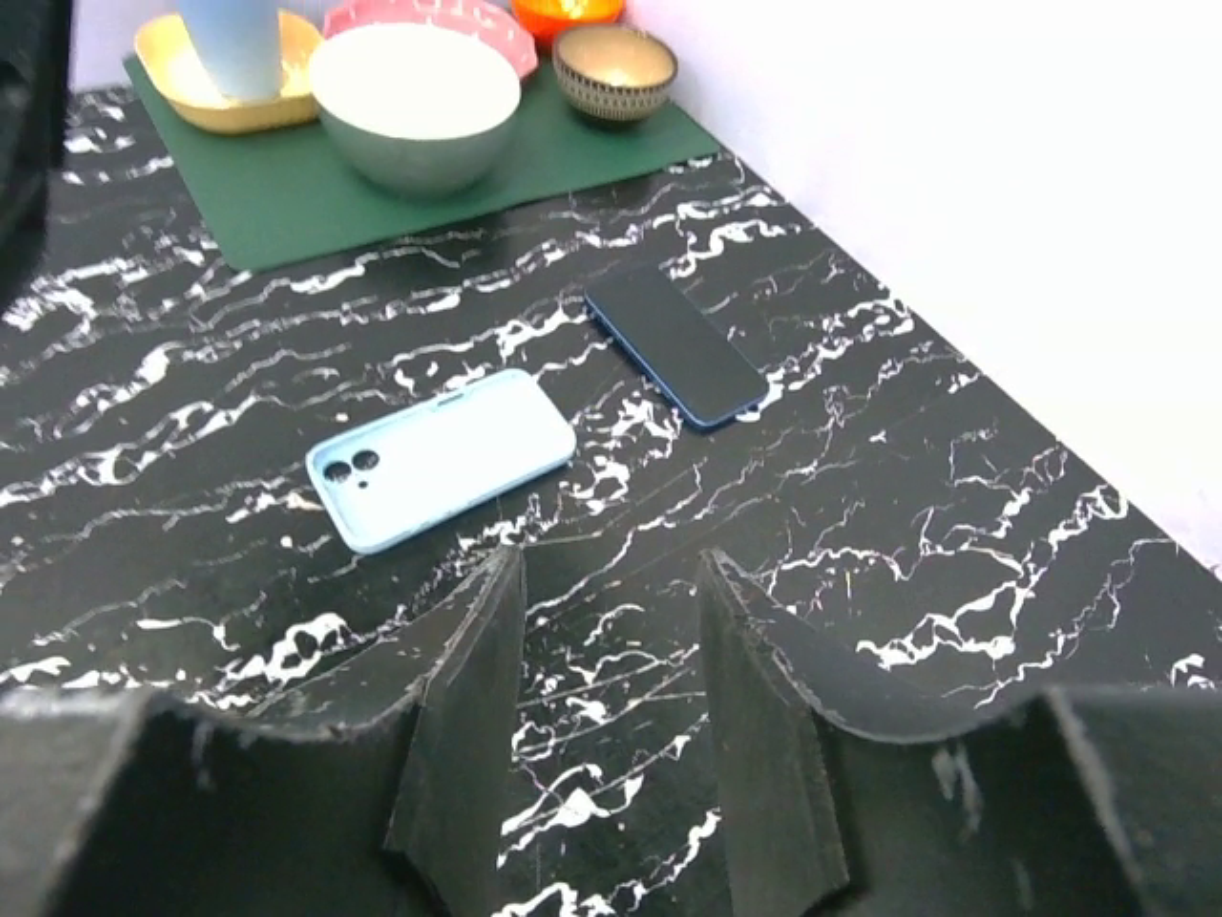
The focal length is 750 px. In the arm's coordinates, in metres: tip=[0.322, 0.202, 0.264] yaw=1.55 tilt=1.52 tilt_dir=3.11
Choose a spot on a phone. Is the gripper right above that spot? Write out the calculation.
Phone: pixel (396, 476)
Where the gripper would land: (516, 833)
Gap right in the image ≈ -0.086 m
Gap up in the image ≈ 0.190 m
Image right, in the arm's axes = (cos(yaw), sin(yaw)) = (cos(1.55), sin(1.55)) = (0.021, 1.000)
Image up, in the arm's axes = (-sin(yaw), cos(yaw)) = (-1.000, 0.021)
Move = gap right · image right + gap up · image up = -0.086 · (0.021, 1.000) + 0.190 · (-1.000, 0.021) = (-0.192, -0.082) m
Goal = tip + move = (0.322, 0.202) + (-0.192, -0.082) = (0.130, 0.120) m
Length of the move = √((-0.192)² + (-0.082)²) = 0.209 m
Lined up (within 0.02 m)? 0.209 ≥ 0.02, so no
